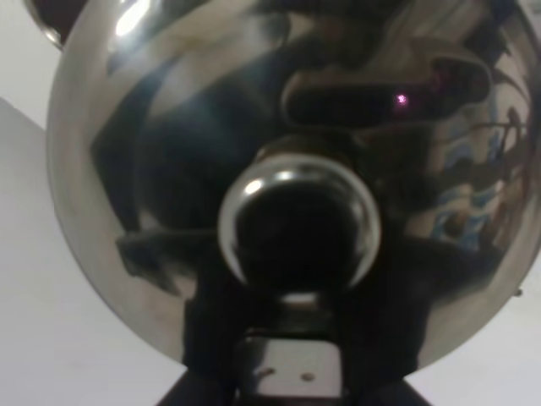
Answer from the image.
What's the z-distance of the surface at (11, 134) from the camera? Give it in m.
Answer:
0.423 meters
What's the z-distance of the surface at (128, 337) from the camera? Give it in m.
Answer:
0.418 meters
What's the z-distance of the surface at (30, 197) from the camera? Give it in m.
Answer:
0.420 meters
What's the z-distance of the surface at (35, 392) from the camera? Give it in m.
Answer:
0.384 meters
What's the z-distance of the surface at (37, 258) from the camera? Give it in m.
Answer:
0.411 meters
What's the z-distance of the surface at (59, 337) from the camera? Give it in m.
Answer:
0.403 meters
